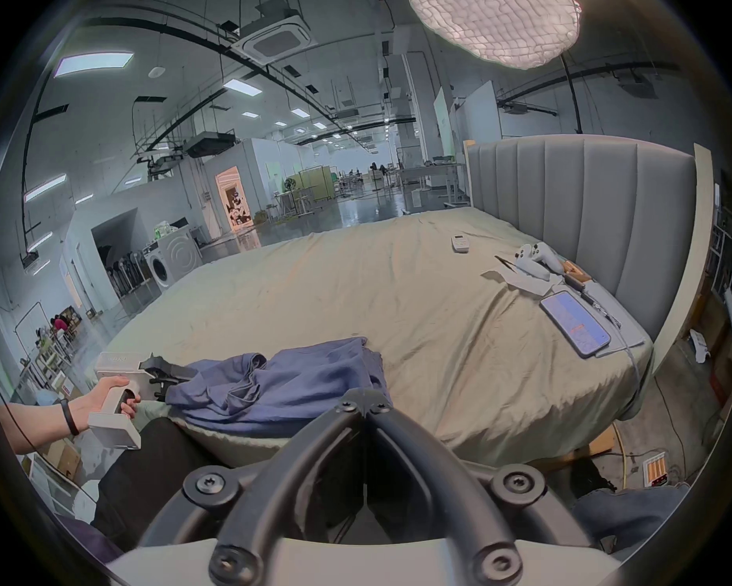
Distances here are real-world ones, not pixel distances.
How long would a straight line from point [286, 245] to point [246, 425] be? Approximately 104.6 cm.
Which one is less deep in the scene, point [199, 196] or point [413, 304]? Point [413, 304].
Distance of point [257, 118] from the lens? Approximately 563.1 cm.
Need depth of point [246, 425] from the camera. Approximately 24.5 cm.
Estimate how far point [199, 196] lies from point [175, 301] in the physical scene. Approximately 808.7 cm.
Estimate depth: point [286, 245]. Approximately 115.5 cm.
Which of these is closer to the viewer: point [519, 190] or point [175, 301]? Point [519, 190].
